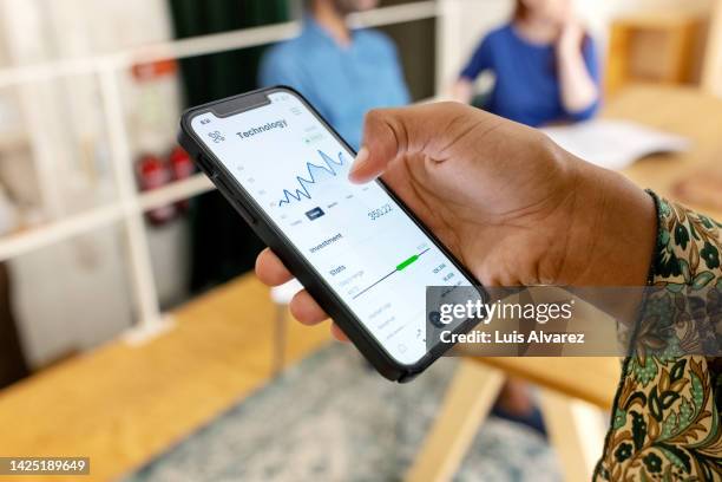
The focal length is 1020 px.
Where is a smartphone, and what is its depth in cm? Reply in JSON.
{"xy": [327, 221], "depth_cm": 41.5}
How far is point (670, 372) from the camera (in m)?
0.383
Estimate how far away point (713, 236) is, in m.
0.401
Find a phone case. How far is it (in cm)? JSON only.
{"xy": [287, 247], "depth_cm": 40.1}
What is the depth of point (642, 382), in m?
0.387
